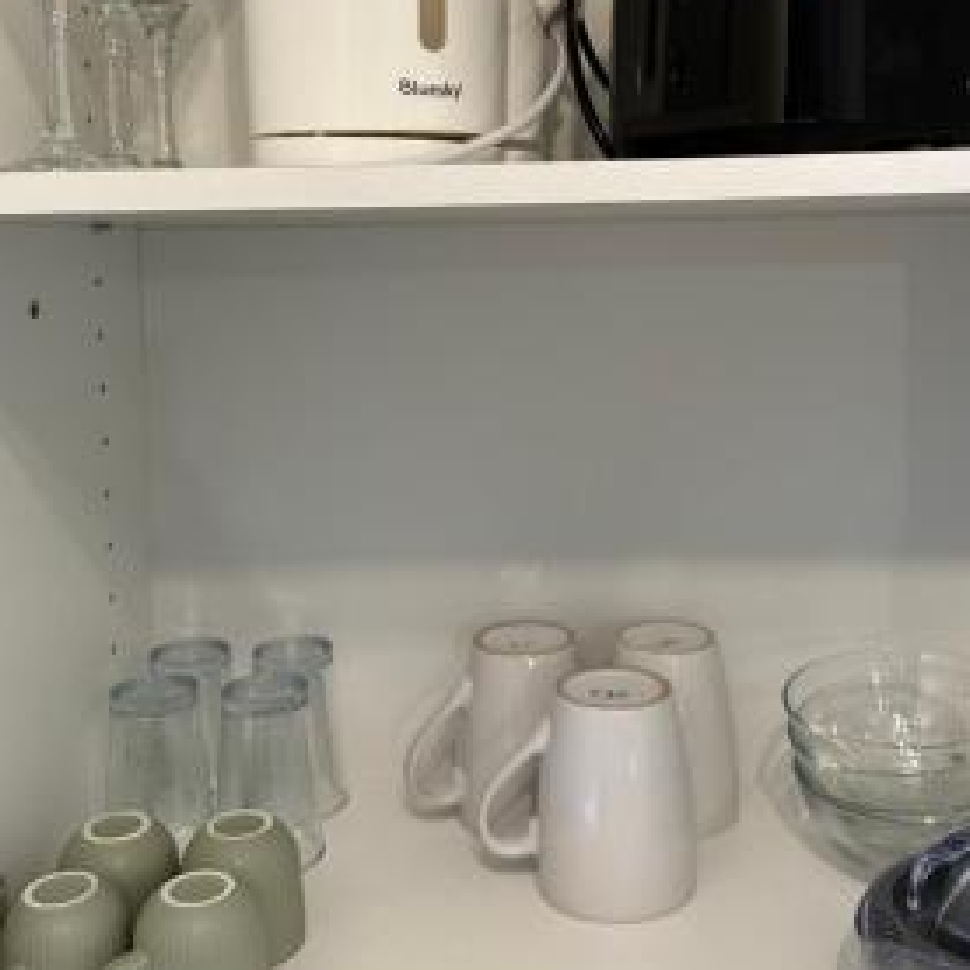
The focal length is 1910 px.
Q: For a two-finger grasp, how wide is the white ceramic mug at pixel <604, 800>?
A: Around 11.8cm.
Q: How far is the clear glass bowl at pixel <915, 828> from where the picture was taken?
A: Around 92.1cm.
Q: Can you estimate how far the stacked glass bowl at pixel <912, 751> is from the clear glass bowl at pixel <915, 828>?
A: Around 7.8cm.
